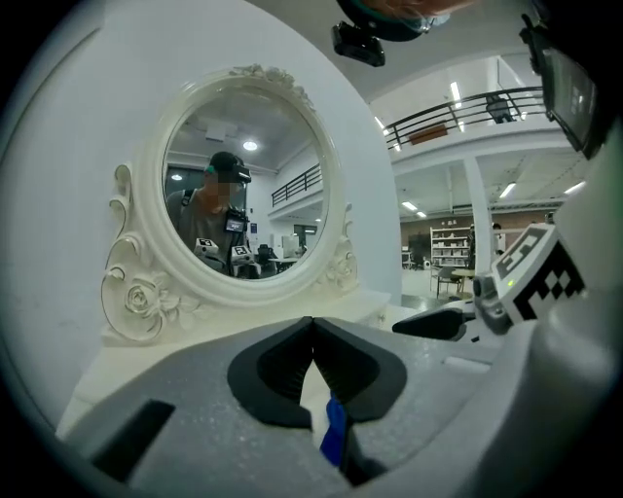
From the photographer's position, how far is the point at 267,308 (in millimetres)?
326

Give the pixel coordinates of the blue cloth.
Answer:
(335,439)

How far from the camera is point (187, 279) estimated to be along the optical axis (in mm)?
219

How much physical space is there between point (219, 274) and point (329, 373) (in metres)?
0.267

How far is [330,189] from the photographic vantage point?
490 mm

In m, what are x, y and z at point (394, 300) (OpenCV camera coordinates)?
(0.572, 0.365, 0.885)

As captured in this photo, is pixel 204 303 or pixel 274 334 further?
pixel 204 303

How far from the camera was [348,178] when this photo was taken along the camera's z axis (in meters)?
0.582

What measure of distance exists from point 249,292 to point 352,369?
0.286 metres

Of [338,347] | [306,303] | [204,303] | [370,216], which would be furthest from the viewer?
[370,216]

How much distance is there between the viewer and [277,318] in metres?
0.338

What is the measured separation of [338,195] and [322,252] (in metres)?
0.207

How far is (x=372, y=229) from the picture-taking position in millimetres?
702

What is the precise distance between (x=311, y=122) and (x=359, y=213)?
0.419 metres

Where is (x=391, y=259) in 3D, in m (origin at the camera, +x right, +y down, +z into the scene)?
(0.515, 0.080, 0.858)

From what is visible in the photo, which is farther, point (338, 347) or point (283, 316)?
point (283, 316)

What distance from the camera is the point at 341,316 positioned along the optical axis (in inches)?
12.68

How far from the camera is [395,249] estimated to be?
90.9cm
